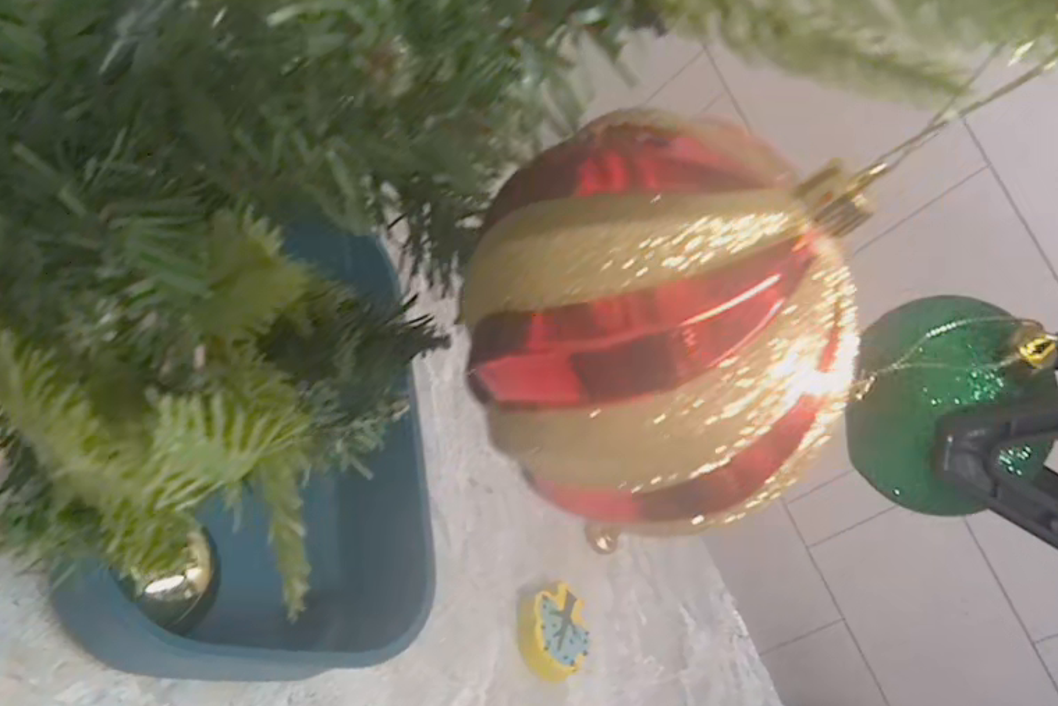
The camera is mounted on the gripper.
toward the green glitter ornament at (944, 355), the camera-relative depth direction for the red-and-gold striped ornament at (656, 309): farther
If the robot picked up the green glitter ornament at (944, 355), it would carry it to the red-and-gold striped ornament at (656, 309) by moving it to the left in the frame.
